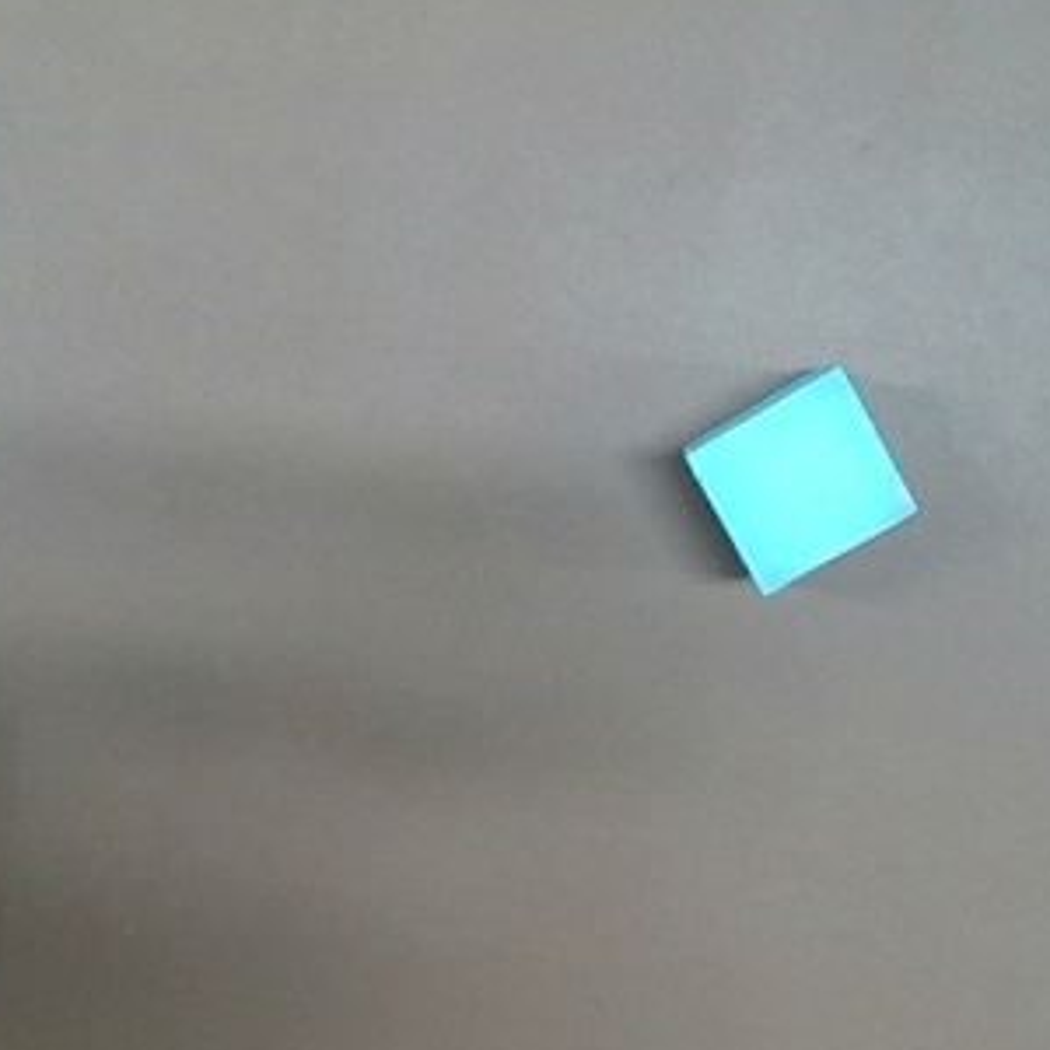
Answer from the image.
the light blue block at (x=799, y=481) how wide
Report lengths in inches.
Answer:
~2.5 in
